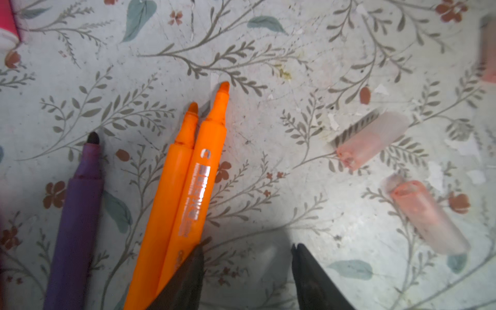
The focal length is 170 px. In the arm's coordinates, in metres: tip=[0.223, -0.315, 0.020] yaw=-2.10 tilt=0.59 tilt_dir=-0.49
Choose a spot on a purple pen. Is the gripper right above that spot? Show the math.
Purple pen: at (77, 214)
Where the gripper would land: (247, 248)
Error right in the picture ≈ -0.094 m
Error up in the picture ≈ 0.020 m
Picture right, in the arm's axes = (cos(yaw), sin(yaw)) = (cos(-2.10), sin(-2.10)) = (-0.505, -0.863)
Picture up, in the arm's axes = (-sin(yaw), cos(yaw)) = (0.863, -0.505)
Move = error right × picture right + error up × picture up = -0.094 × (-0.505, -0.863) + 0.020 × (0.863, -0.505) = (0.065, 0.071) m
Goal = tip + move = (0.223, -0.315) + (0.065, 0.071) = (0.288, -0.244) m
Distance to move = √(0.065² + 0.071²) = 0.096 m
Lined up (within 0.02 m)? 0.096 ≥ 0.02, so no
